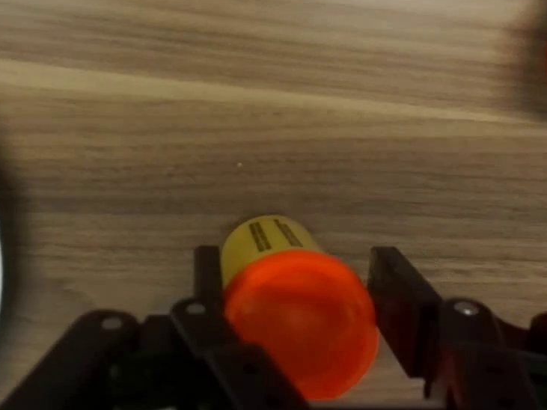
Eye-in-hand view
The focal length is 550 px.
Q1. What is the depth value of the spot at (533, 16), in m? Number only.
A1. 0.206

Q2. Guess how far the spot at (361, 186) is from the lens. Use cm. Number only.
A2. 21.7

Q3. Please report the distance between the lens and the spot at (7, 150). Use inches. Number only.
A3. 7.6

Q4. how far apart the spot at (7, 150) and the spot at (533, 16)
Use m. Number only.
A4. 0.193

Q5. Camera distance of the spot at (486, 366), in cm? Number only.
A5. 10.3

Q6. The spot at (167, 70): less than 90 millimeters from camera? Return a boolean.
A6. false

